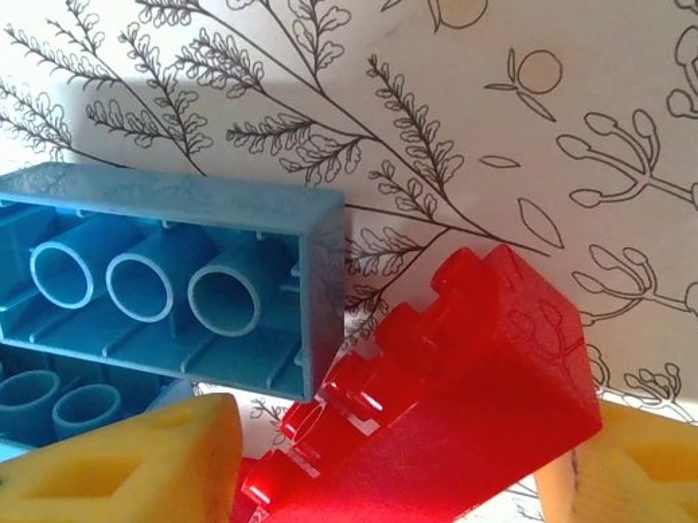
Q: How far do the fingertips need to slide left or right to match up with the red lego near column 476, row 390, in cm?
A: 1.2 cm to the right
